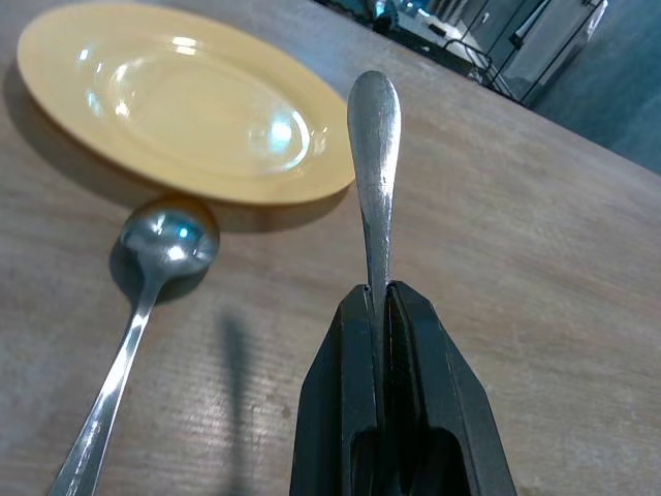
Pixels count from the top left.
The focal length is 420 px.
What distance separates the spot at column 381, row 51 from the spot at column 227, row 331 in centimetres?
About 45.1 cm.
What's the distance between the spot at column 659, row 213 and the spot at column 452, row 346 in centimetres?
~59.1 cm
Along the viewing direction, how far away is the spot at column 227, row 331 in centimetres?
It's about 15.9 cm away.
What distance separates the spot at column 129, row 223 from the camera in centimetres?
16.8 cm, roughly.
What's the depth to the spot at column 659, row 213 in centimetres?
52.3 cm or so.
How much is the distance from the spot at column 82, row 119 to the spot at column 561, row 381 in centimetres?
Close to 27.0 cm.
